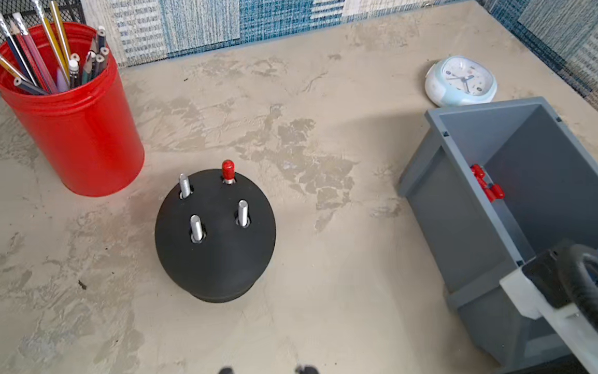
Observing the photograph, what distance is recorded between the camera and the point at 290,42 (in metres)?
0.616

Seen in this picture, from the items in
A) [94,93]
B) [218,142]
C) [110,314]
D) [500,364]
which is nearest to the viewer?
[94,93]

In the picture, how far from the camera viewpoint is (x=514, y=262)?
30.2 cm

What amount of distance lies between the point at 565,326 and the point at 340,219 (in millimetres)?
242

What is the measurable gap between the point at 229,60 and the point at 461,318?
473 millimetres

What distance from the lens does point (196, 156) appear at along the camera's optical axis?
458 millimetres

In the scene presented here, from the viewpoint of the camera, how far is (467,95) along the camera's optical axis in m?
0.546

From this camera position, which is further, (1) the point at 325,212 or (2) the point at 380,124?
(2) the point at 380,124

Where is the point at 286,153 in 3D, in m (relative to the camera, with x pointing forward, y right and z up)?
(0.483, -0.020, 0.043)

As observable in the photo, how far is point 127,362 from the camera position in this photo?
1.047 ft

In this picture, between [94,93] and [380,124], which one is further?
[380,124]

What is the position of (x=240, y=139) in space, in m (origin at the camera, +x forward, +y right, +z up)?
(0.484, -0.085, 0.062)

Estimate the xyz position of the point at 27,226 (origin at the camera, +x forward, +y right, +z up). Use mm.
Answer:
(372, -309, -43)

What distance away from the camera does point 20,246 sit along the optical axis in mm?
359

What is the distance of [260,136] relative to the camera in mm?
493

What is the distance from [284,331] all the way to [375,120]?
324 millimetres

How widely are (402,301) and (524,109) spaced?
255 millimetres

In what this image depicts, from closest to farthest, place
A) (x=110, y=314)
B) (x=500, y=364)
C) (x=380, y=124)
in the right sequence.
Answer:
(x=110, y=314), (x=500, y=364), (x=380, y=124)

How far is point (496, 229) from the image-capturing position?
1.043ft

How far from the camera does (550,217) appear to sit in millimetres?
431

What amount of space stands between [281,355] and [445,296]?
0.195 metres

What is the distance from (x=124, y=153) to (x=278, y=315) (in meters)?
0.244

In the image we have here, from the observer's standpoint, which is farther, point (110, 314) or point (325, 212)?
point (325, 212)
